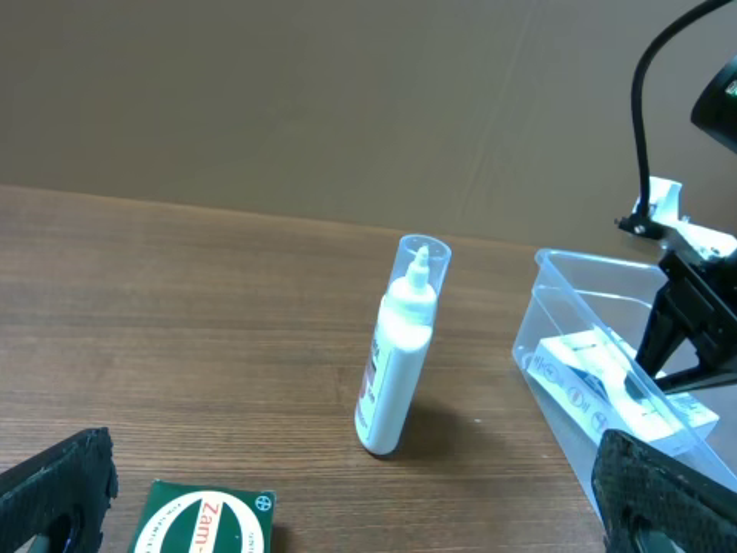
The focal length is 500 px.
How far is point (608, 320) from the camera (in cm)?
41.9
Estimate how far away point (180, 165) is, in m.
0.553
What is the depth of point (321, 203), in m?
0.604
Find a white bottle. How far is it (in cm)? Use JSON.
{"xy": [409, 304], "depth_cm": 27.5}
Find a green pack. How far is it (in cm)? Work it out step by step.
Position in the image: (200, 519)
Opposite edges: (142, 516), (272, 516)
Span in the image = 272 − 142 = 130 px
Physical span ≈ 5.9 cm
Distance from the camera = focal length × physical span ÷ span in the image = 500 × 5.9 ÷ 130 = 22.7 cm
